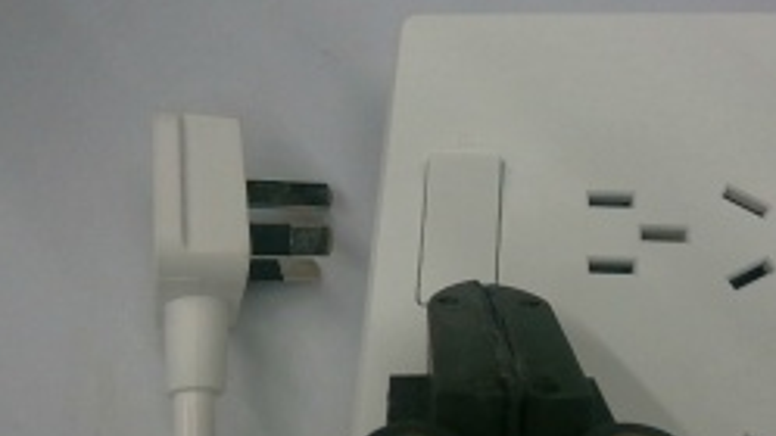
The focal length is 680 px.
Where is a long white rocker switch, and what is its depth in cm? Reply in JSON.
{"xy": [462, 225], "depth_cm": 12.0}
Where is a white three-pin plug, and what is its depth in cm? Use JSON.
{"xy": [207, 216], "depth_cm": 11.8}
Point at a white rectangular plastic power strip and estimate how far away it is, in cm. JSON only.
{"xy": [680, 98], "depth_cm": 12.5}
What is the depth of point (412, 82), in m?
0.132
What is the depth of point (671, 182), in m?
0.120
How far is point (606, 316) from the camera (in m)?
0.113
